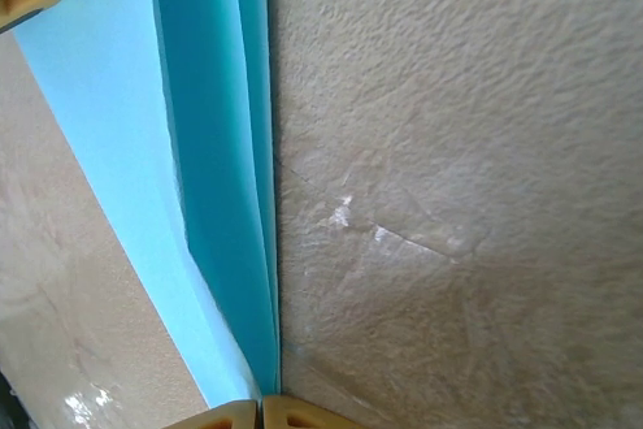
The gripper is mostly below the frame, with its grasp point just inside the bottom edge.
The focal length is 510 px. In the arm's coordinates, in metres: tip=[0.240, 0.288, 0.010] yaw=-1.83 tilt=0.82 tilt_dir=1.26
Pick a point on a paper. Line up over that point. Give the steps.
Paper: pixel (148, 63)
Where the gripper would land: (272, 414)
Offset right in the picture ≈ -0.022 m
Offset up in the picture ≈ 0.061 m
Picture right, in the arm's axes = (cos(yaw), sin(yaw)) = (cos(-1.83), sin(-1.83)) = (-0.256, -0.967)
Picture up, in the arm's axes = (-sin(yaw), cos(yaw)) = (0.967, -0.256)
Move = offset right * picture right + offset up * picture up = -0.022 * (-0.256, -0.967) + 0.061 * (0.967, -0.256) = (0.065, 0.006) m
Target = tip + move = (0.240, 0.288) + (0.065, 0.006) = (0.305, 0.294) m
Length of the move = sqrt(0.065^2 + 0.006^2) = 0.065 m
Lined up before the move (within 0.02 m)? 0.065 >= 0.02, so no
